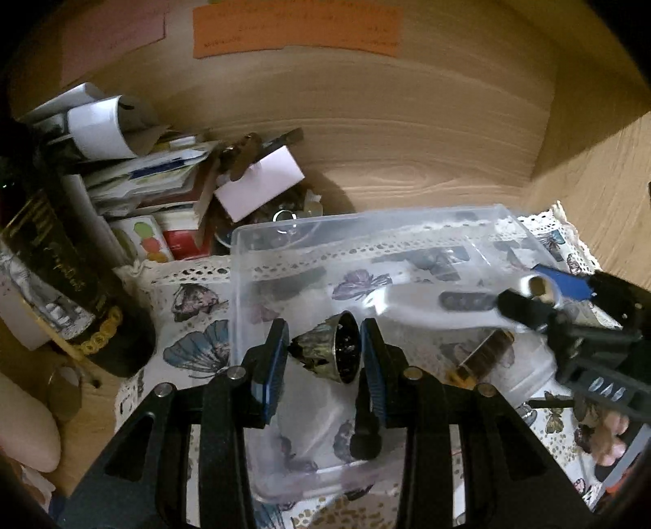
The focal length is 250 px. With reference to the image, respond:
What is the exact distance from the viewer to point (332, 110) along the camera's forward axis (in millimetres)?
226

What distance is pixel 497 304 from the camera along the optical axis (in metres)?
0.125

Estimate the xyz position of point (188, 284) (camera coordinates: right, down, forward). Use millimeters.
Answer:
(-117, 18, 190)

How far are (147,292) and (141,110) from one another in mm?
185

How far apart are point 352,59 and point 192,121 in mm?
173

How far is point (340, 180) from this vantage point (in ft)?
0.947

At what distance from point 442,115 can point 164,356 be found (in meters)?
0.383

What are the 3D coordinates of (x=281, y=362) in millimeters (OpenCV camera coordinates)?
(-18, 41, 96)

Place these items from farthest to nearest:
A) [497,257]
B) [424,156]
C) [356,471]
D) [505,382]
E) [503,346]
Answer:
[424,156] > [497,257] > [503,346] > [505,382] > [356,471]

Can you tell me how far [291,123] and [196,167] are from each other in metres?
0.123

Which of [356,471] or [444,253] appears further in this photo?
[444,253]

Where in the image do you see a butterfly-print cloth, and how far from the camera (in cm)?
(191,309), 18.6 cm

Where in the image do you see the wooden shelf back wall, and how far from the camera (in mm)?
[366,134], 253 mm

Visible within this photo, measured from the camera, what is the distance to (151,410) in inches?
2.06

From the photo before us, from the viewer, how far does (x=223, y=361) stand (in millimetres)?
162

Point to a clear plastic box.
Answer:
[366, 228]

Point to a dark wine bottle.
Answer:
(61,261)

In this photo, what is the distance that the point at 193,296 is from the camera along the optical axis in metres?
0.189

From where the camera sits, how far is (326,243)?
213 mm

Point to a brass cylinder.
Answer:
(484, 354)

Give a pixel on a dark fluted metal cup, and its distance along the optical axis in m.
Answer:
[330,352], 0.106 m

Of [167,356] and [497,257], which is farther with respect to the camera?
[497,257]

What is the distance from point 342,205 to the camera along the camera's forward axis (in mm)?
312
